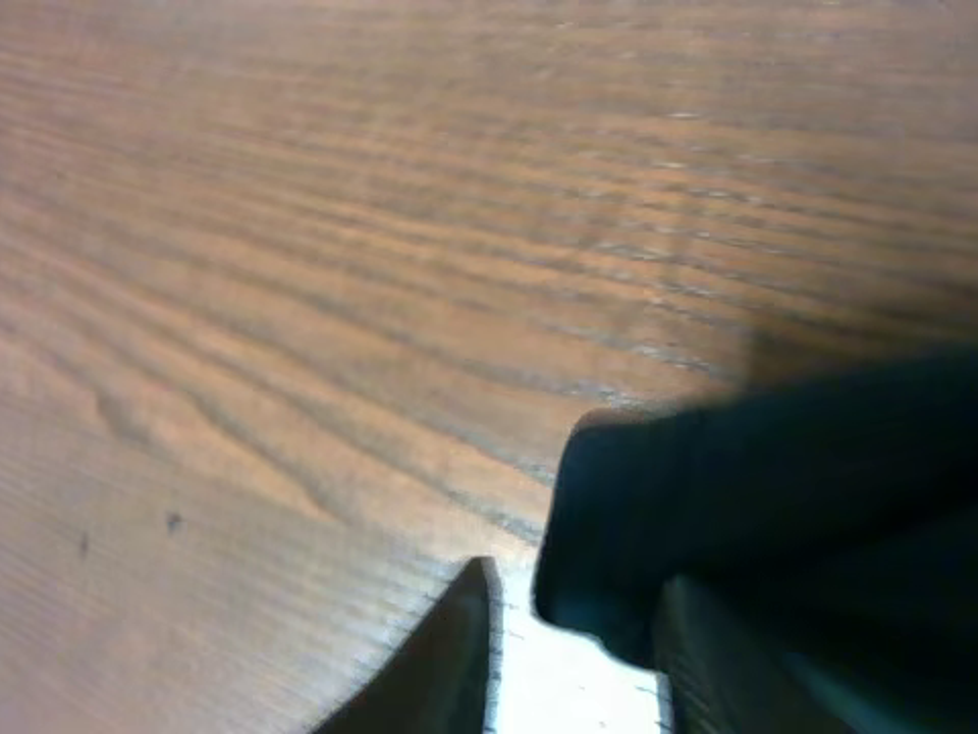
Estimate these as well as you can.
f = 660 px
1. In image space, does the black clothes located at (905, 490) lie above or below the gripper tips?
above
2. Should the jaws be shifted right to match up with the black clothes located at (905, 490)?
yes
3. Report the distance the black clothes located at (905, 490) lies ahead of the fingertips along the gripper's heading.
approx. 0.043 meters
